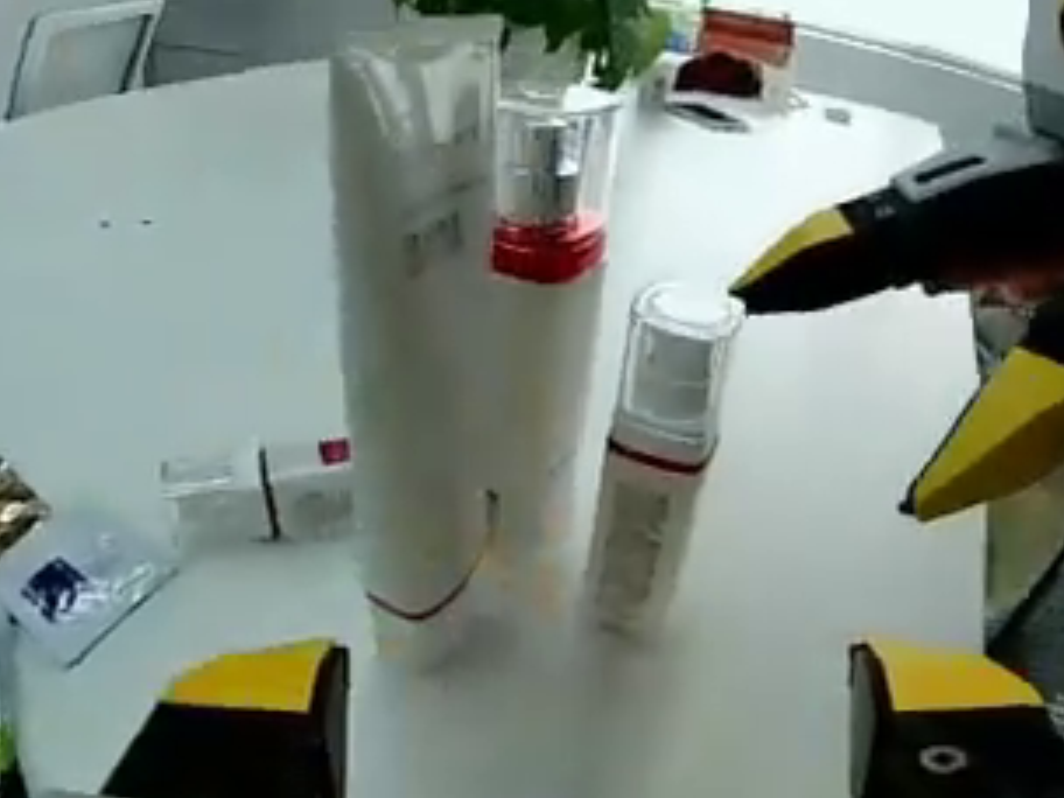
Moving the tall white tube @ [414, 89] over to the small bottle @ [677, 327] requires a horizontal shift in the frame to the right.
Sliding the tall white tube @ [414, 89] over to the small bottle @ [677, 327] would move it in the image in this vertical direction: down.
